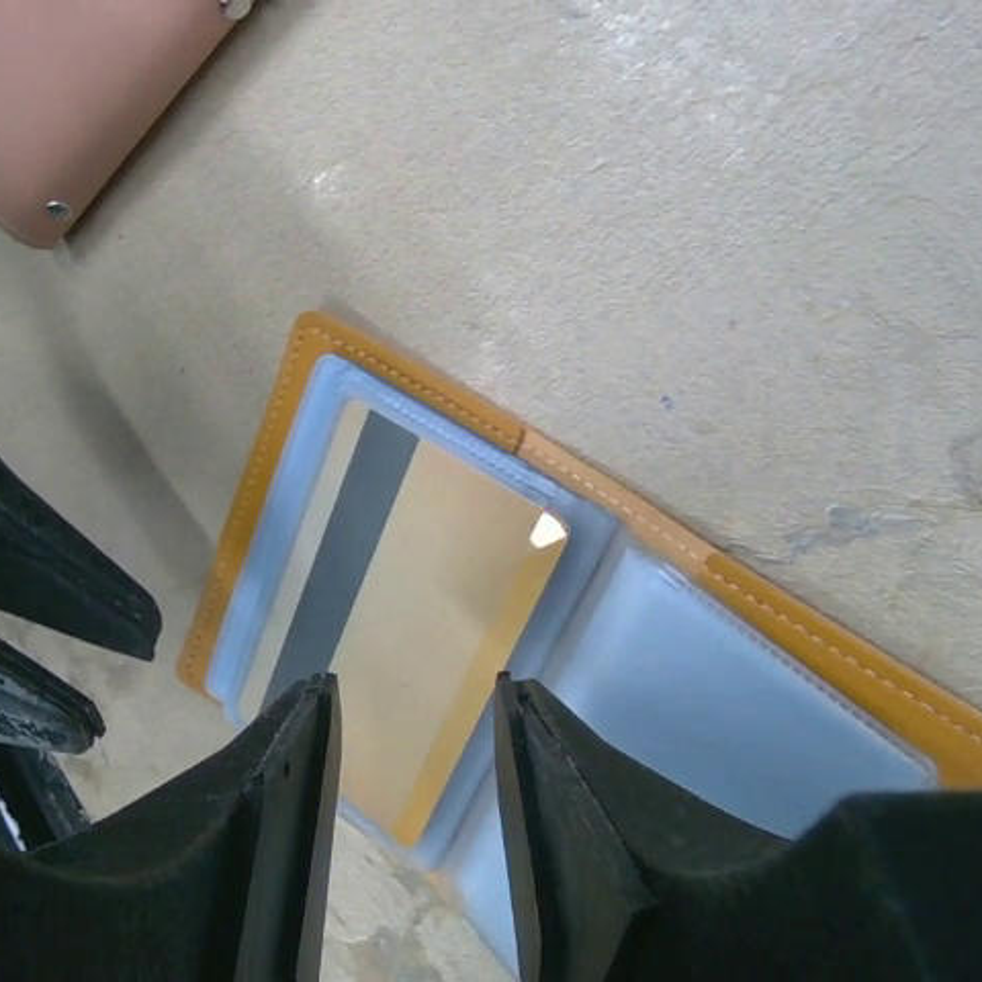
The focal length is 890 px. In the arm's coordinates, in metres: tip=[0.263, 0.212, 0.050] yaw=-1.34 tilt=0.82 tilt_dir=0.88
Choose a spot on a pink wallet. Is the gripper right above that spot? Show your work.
Pink wallet: pixel (60, 72)
Spot straight below the gripper: (531, 654)
Offset right in the picture ≈ -0.110 m
Offset up in the picture ≈ 0.127 m
Picture right, in the arm's axes = (cos(yaw), sin(yaw)) = (cos(-1.34), sin(-1.34)) = (0.229, -0.973)
Picture up, in the arm's axes = (-sin(yaw), cos(yaw)) = (0.973, 0.229)
Move = offset right · picture right + offset up · picture up = -0.110 · (0.229, -0.973) + 0.127 · (0.973, 0.229) = (0.098, 0.136) m
Goal = tip + move = (0.263, 0.212) + (0.098, 0.136) = (0.361, 0.348) m
Distance to move = √(0.098² + 0.136²) = 0.168 m
Lined up (within 0.02 m)? 0.168 ≥ 0.02, so no
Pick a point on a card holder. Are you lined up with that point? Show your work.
Card holder: pixel (440, 557)
Spot straight below the gripper: (531, 654)
Offset right in the picture ≈ -0.015 m
Offset up in the picture ≈ 0.021 m
Picture right, in the arm's axes = (cos(yaw), sin(yaw)) = (cos(-1.34), sin(-1.34)) = (0.229, -0.973)
Picture up, in the arm's axes = (-sin(yaw), cos(yaw)) = (0.973, 0.229)
Move = offset right · picture right + offset up · picture up = -0.015 · (0.229, -0.973) + 0.021 · (0.973, 0.229) = (0.017, 0.019) m
Goal = tip + move = (0.263, 0.212) + (0.017, 0.019) = (0.280, 0.231) m
Distance to move = √(0.017² + 0.019²) = 0.025 m
Lined up (within 0.02 m)? 0.025 ≥ 0.02, so no
